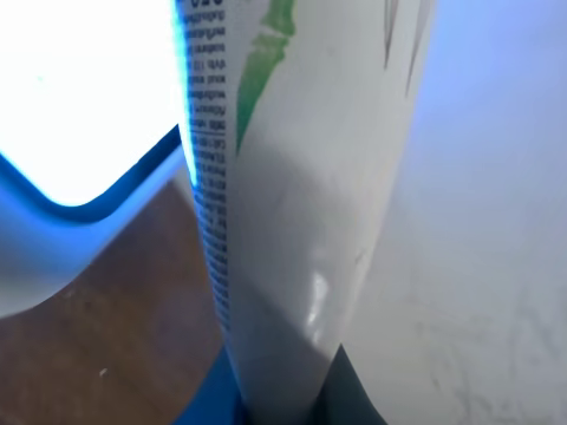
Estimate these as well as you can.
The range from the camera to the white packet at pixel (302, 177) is 5.4 centimeters.
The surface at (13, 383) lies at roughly 14.7 centimeters from the camera.
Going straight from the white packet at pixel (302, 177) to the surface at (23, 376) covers 16.0 centimeters.
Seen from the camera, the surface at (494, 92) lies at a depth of 17.4 centimeters.
